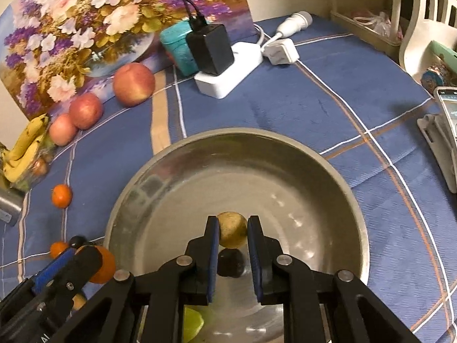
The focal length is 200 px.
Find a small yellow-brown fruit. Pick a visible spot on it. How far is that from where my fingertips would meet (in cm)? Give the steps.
Where the fingertips would meet: at (232, 225), depth ~ 12.9 cm
Small yellow-brown fruit: at (232, 229), depth ~ 11.9 cm
Ahead = object depth - fingertip depth = 11.9 - 12.9 = -1.0 cm
Right of the fingertips ~ 0.0 cm
Down from the fingertips ~ 0.0 cm
Straight-line distance = sqrt(ahead**2 + right**2 + down**2) = sqrt((-1.0)**2 + 0.0**2 + 0.0**2) = 1.0 cm
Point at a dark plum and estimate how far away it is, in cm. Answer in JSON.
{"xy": [230, 262], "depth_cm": 14.4}
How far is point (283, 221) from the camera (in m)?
0.170
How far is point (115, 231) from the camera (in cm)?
17.3
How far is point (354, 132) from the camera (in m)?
0.193
